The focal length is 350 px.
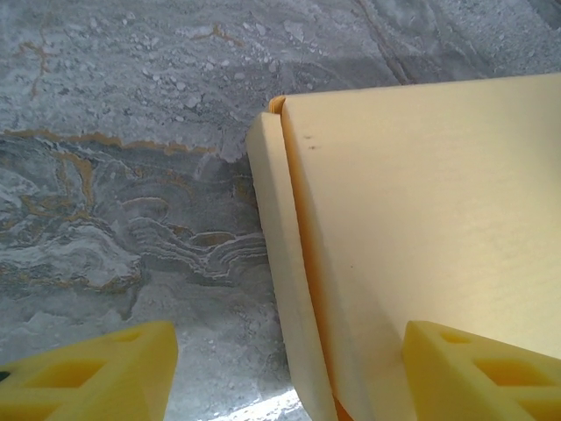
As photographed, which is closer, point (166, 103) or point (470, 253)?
point (470, 253)

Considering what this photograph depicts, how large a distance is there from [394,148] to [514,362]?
6.4cm

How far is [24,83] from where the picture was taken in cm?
12.1

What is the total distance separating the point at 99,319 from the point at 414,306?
4.25 inches

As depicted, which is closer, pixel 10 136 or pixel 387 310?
pixel 387 310

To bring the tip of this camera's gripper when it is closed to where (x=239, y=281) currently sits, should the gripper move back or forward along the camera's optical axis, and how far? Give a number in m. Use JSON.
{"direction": "forward", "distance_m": 0.047}

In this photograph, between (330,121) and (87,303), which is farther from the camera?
(87,303)

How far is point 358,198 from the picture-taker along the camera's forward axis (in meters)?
0.100

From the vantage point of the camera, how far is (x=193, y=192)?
5.36 inches

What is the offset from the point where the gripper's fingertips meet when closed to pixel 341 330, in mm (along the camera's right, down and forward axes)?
(14, -3, 0)

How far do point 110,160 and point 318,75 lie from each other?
3.75 inches

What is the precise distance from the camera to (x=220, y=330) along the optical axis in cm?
13.6

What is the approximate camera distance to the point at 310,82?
15.4 centimetres

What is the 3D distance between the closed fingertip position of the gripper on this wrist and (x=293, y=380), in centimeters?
5.5

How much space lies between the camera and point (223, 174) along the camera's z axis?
5.52 inches

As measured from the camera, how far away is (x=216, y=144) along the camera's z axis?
5.51 inches

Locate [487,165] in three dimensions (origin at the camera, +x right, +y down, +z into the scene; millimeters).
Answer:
(69, -16, 116)

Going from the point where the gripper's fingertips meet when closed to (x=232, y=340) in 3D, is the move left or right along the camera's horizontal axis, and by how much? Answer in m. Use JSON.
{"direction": "left", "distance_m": 0.022}

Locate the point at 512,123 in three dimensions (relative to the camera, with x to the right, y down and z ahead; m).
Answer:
(0.082, -0.032, 0.123)

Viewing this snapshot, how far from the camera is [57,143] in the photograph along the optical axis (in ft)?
0.404

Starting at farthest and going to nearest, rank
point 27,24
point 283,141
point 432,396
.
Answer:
point 27,24
point 283,141
point 432,396

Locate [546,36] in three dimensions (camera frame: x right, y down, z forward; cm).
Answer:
(15.5, -10.3, 20.1)

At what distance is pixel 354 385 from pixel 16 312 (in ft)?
0.374

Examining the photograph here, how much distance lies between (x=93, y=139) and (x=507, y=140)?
150 millimetres

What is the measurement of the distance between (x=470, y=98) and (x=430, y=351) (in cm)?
8.9

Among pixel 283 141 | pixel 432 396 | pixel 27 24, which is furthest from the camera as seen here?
pixel 27 24

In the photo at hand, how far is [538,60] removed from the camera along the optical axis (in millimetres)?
198
